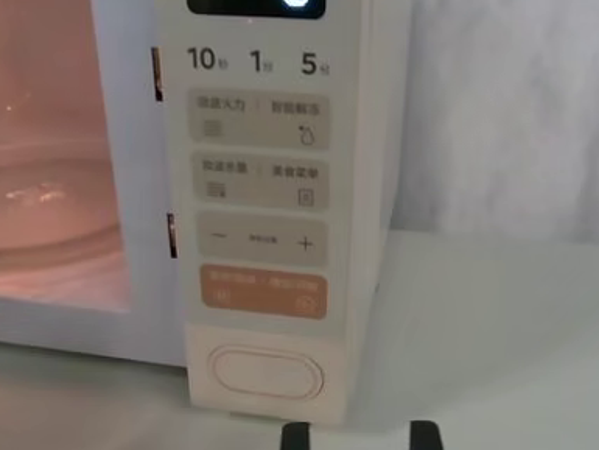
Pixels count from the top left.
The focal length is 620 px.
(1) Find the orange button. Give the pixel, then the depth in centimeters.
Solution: (x=263, y=291), 27.7 centimetres
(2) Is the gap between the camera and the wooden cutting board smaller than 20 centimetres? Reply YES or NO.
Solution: Not in frame
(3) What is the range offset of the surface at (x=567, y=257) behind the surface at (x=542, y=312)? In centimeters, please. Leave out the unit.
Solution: 7.4
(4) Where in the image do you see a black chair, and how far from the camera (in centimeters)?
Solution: Not in the image
